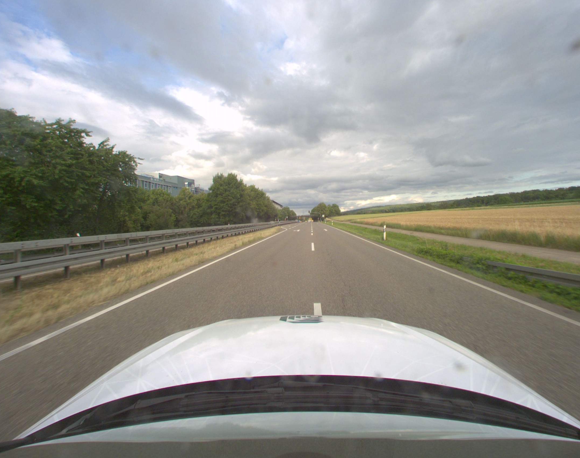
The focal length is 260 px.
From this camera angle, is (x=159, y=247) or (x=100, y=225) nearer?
(x=159, y=247)

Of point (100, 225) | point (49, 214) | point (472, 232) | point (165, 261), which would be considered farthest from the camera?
point (100, 225)

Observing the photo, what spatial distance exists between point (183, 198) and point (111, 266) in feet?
182

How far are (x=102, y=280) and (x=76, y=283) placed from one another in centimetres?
63

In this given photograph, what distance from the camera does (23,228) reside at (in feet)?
62.8

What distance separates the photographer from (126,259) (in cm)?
1127

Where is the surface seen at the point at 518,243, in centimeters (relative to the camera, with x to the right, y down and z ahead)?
(1472, 92, 1638)

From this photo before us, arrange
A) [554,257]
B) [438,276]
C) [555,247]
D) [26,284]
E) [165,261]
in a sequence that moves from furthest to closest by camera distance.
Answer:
[555,247]
[554,257]
[165,261]
[26,284]
[438,276]

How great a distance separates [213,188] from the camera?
58.6 m

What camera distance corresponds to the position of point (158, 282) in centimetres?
658

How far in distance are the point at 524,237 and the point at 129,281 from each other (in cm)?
2131

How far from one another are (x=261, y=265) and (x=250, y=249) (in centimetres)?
507

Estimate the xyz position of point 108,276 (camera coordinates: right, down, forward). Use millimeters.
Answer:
(-5304, 1359, 7867)

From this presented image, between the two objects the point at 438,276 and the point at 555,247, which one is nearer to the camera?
the point at 438,276

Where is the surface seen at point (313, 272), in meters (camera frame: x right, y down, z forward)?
(0.67, 1.19, 7.37)

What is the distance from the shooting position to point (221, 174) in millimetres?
61456

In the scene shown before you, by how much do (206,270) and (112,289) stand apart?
7.89 feet

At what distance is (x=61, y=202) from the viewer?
19.1 metres

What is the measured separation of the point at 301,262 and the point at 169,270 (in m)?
4.11

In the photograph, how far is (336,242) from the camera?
1657 centimetres

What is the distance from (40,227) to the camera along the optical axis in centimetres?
1993

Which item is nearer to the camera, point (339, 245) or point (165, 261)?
point (165, 261)

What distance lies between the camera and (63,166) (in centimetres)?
1862
